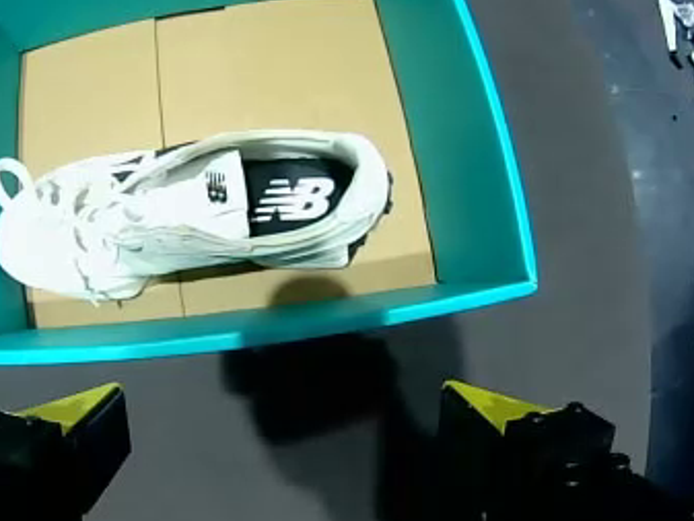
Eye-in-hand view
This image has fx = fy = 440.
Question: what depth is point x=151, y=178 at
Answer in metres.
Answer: I'd say 0.245 metres.

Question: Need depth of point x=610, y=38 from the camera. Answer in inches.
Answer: Around 17.5 inches.

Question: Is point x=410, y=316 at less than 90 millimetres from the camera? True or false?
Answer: False.

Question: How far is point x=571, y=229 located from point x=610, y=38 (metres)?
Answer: The distance is about 0.285 metres.

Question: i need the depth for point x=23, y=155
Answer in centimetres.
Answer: Its depth is about 30.2 centimetres.

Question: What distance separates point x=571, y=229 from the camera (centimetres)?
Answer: Point x=571, y=229 sits about 40.3 centimetres away.

